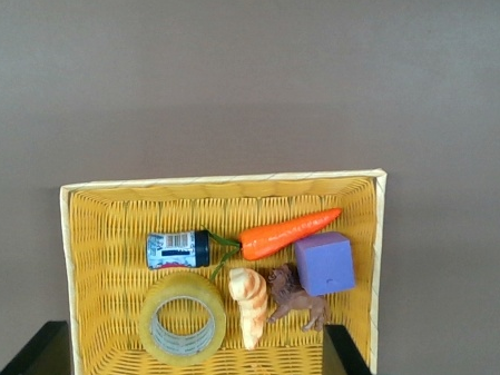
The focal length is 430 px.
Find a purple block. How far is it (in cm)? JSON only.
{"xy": [323, 254], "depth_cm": 53.0}
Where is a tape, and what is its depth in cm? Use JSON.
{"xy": [175, 348], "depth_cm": 56.1}
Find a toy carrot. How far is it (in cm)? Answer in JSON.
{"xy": [260, 242], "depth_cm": 55.3}
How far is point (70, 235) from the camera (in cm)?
51.9
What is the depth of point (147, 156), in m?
0.567
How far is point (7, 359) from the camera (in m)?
0.596
